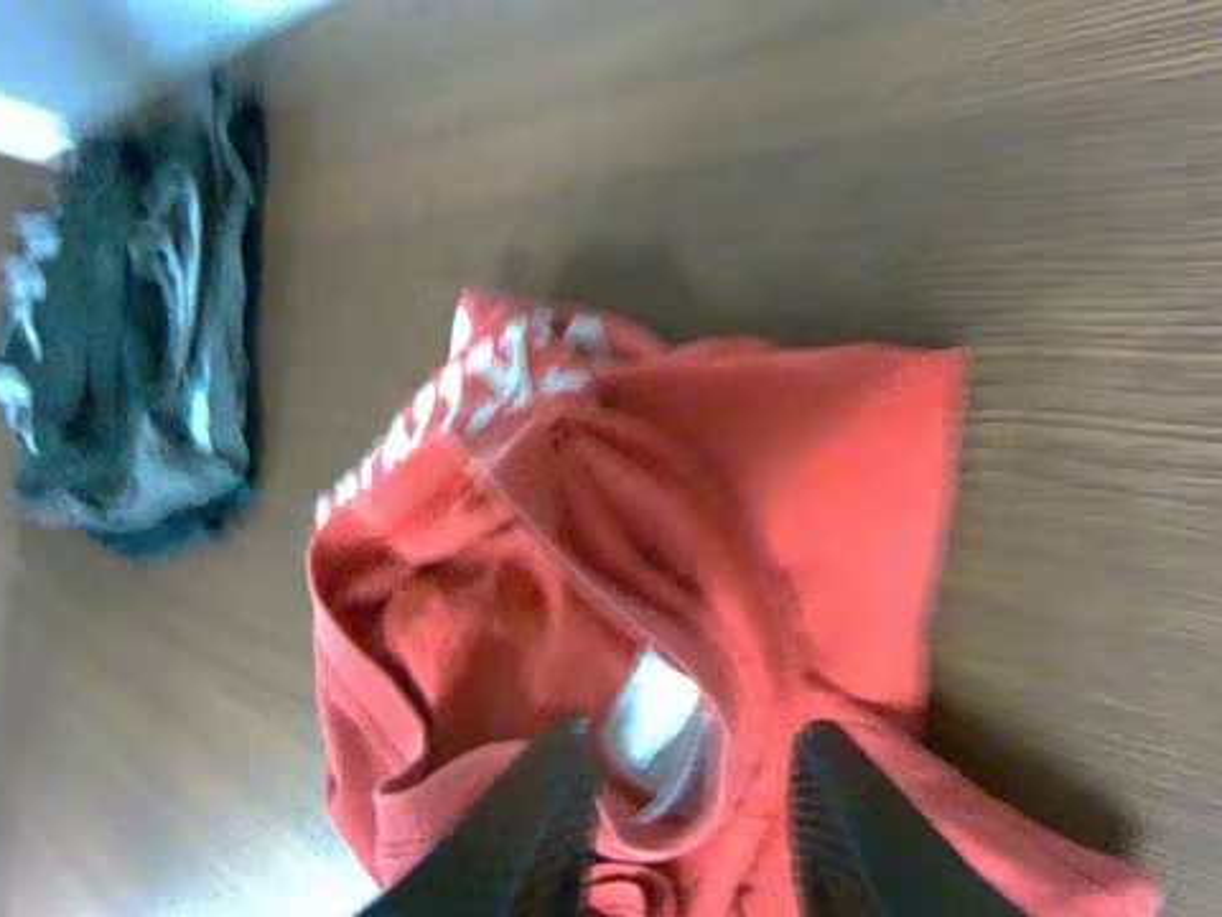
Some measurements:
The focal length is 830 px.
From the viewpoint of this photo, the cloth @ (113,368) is 18 inches away.
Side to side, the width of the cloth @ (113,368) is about 6 inches.
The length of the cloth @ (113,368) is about 10 inches.
